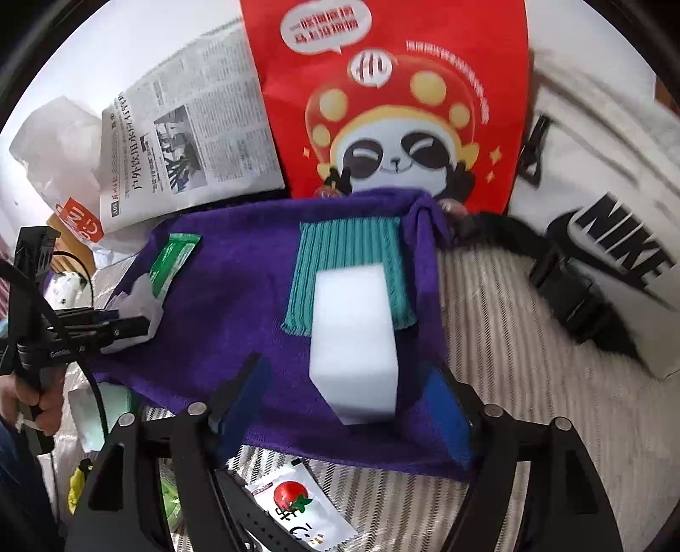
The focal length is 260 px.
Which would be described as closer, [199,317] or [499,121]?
[499,121]

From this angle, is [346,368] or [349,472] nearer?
[346,368]

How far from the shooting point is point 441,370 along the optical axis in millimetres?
93

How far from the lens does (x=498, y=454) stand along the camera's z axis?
0.166 feet

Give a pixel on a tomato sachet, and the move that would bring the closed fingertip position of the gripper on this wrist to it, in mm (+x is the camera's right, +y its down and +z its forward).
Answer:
(297, 508), offset (-29, 93, -19)

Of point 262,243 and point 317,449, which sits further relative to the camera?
point 262,243

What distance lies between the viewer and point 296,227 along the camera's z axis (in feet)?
0.831

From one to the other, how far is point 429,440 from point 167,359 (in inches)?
8.46

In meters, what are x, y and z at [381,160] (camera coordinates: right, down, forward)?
(0.032, -0.112, 0.208)

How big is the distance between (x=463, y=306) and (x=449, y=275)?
3.3cm

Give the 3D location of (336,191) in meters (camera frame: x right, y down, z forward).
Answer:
(-0.008, -0.094, 0.243)

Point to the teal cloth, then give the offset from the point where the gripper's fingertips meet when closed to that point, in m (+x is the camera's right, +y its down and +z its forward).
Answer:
(344,245), offset (-0.002, -0.072, 0.087)

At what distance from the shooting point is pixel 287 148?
222 mm

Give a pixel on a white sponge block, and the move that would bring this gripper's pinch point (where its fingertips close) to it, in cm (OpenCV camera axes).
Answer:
(355,335), offset (0.2, -2.0, -3.9)

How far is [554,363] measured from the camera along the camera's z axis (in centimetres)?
14.2

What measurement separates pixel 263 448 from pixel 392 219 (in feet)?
0.699

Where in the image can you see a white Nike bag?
(603,237)

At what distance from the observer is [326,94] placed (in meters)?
0.174

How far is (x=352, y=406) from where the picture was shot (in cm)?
10.9

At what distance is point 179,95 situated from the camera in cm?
17.7

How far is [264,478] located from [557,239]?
28.0cm
